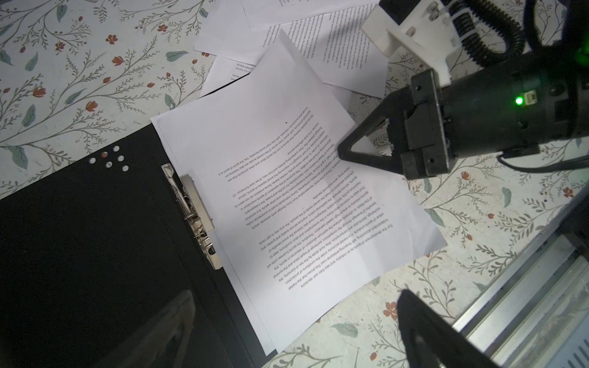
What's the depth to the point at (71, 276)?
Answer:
227 mm
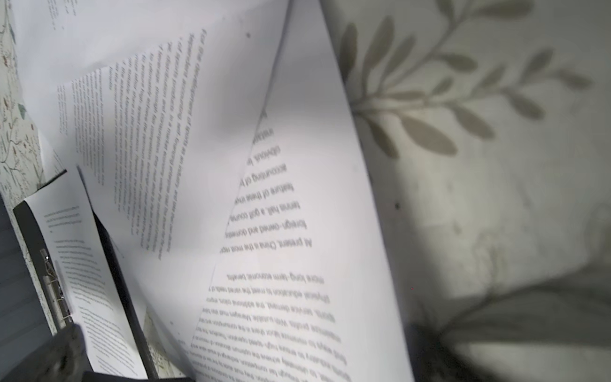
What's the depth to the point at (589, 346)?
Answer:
81 mm
